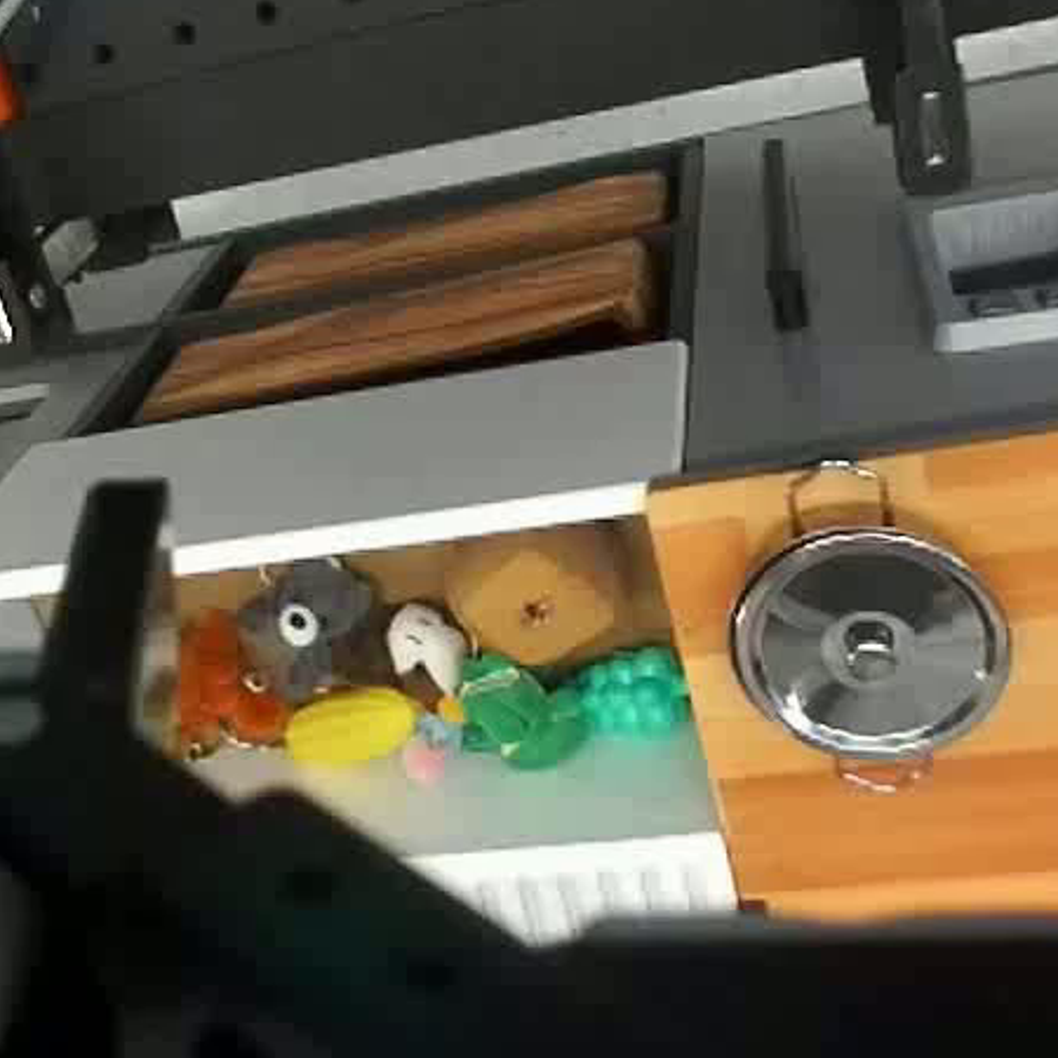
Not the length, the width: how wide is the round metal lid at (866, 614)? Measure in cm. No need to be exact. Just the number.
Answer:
10
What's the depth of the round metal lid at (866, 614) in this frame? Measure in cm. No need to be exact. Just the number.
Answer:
66
